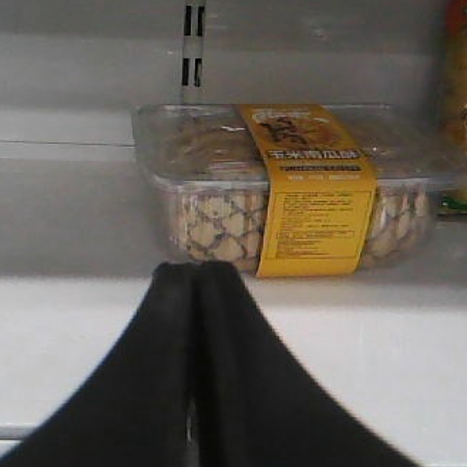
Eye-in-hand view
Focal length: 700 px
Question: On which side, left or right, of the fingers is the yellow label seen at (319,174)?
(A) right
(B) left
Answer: (A) right

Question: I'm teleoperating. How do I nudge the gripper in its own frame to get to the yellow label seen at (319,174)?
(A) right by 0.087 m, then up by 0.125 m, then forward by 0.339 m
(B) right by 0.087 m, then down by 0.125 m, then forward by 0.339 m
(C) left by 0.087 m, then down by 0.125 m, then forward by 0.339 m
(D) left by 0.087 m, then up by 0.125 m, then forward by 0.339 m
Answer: (B) right by 0.087 m, then down by 0.125 m, then forward by 0.339 m

